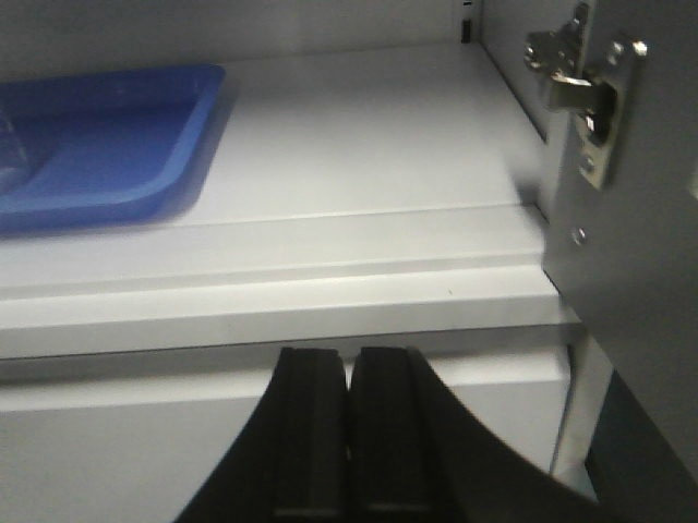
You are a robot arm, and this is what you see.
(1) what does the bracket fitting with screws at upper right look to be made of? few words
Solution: shiny metal
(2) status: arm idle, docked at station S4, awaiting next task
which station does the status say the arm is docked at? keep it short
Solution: station S4
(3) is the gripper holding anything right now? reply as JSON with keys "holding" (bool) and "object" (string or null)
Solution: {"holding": false, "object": null}
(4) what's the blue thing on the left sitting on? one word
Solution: shelf
(5) I wonder if the point at column 422, row 496 is further away from the camera than the hinge located at column 578, row 92. Reply YES or NO.
Solution: NO
(6) how far is the point at column 425, row 355 from the point at column 422, row 496 in real life
In centimeters, please. No need to be exact.
Solution: 23
(7) What is the true 3D distance from the point at column 477, row 88 to the hinge located at column 578, row 92? In centimeters, please. No need to be exact.
Solution: 28
